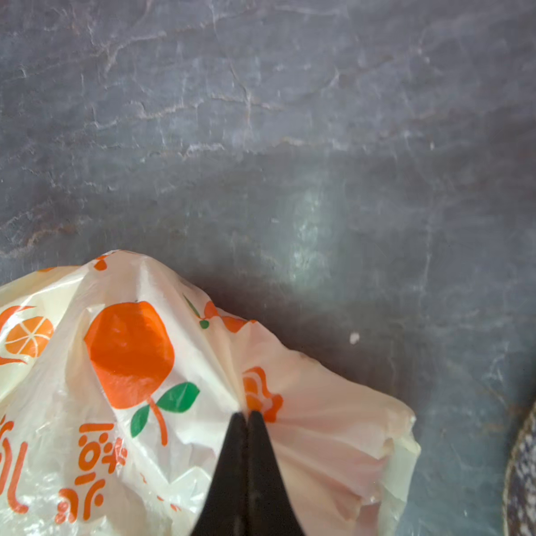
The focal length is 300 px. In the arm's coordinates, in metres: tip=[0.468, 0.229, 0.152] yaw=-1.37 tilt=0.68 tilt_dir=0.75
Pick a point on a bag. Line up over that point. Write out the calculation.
Bag: pixel (96, 376)
Spot straight below the gripper: (275, 399)
Gap right in the image ≈ -0.074 m
Gap up in the image ≈ 0.007 m
Image right, in the arm's axes = (cos(yaw), sin(yaw)) = (cos(-1.37), sin(-1.37)) = (0.199, -0.980)
Image up, in the arm's axes = (-sin(yaw), cos(yaw)) = (0.980, 0.199)
Move = gap right * image right + gap up * image up = -0.074 * (0.199, -0.980) + 0.007 * (0.980, 0.199) = (-0.008, 0.074) m
Goal = tip + move = (0.468, 0.229) + (-0.008, 0.074) = (0.460, 0.303) m
Distance to move = sqrt((-0.008)^2 + 0.074^2) = 0.074 m
Lined up to begin with (within 0.02 m)? 0.074 >= 0.02, so no
